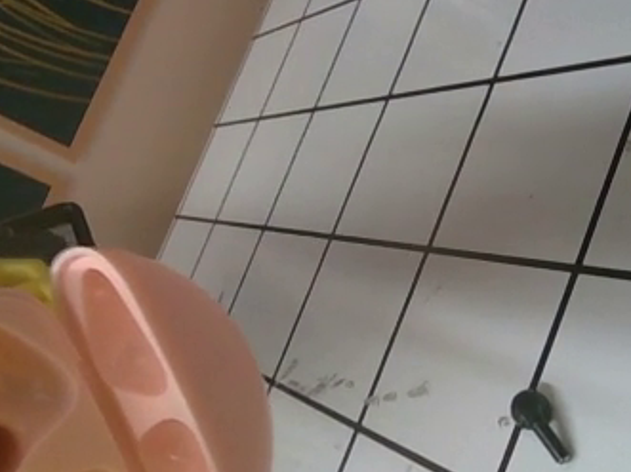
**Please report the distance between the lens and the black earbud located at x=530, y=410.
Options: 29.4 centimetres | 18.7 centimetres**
29.4 centimetres

